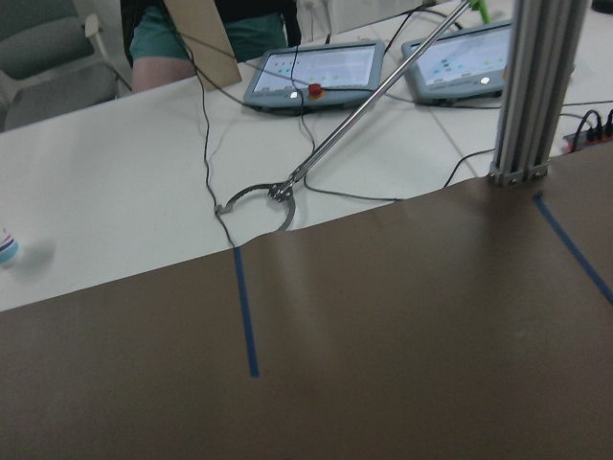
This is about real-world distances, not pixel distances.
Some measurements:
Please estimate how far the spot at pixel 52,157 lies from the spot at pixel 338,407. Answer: 85 cm
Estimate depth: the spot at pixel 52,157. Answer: 97 cm
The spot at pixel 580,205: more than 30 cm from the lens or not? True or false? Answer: true
